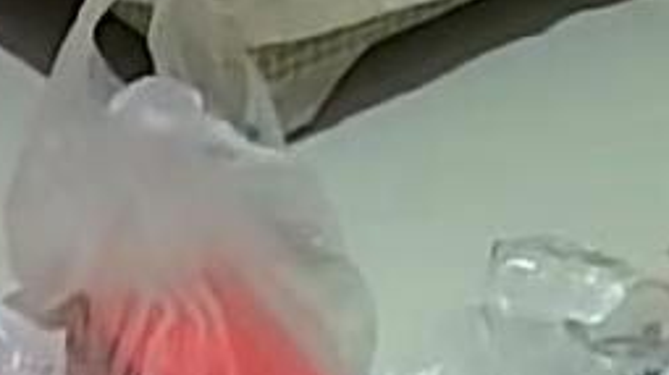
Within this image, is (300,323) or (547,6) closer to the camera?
(300,323)

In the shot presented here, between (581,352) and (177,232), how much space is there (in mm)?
255

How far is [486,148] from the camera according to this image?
52.24 inches

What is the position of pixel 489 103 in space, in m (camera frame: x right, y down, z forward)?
(0.124, -0.067, 1.328)

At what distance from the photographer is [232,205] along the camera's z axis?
929mm

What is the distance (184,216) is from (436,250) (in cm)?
42.1

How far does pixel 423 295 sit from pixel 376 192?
9.2 cm

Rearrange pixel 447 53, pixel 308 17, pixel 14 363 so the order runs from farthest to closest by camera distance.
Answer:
pixel 447 53
pixel 308 17
pixel 14 363

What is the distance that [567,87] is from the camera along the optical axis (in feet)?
4.481

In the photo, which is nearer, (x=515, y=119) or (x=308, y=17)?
(x=308, y=17)

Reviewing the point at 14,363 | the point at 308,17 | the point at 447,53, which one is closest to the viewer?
the point at 14,363

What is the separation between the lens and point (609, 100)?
138.0 cm

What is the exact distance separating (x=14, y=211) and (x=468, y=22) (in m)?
0.427

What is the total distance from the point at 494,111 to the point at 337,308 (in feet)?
1.357

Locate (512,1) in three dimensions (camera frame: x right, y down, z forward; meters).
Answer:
(0.141, -0.147, 1.315)

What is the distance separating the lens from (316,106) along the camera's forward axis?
123.1cm

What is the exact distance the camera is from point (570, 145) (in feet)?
4.505

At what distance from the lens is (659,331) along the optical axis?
1045 mm

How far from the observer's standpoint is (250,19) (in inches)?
43.81

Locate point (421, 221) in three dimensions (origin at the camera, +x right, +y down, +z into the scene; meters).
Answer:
(0.068, 0.027, 1.301)

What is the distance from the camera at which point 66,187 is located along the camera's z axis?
0.970 meters

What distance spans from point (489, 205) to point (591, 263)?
0.301 metres

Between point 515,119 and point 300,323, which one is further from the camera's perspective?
point 515,119
